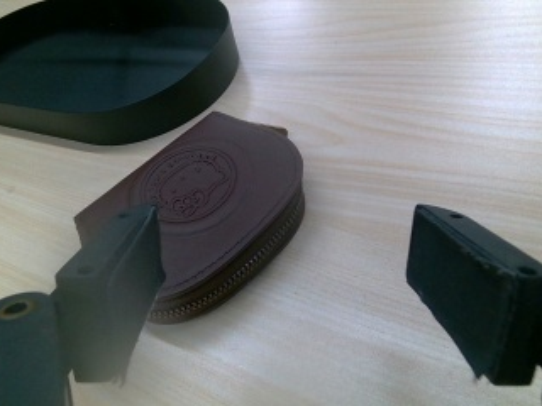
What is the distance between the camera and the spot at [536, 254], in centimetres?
15.4

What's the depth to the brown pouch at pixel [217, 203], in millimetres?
165

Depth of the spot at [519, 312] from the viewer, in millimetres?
68

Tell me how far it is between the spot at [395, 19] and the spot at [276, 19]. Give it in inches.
3.8

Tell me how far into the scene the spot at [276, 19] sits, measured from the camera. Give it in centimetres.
31.0

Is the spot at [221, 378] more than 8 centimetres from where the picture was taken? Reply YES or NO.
YES

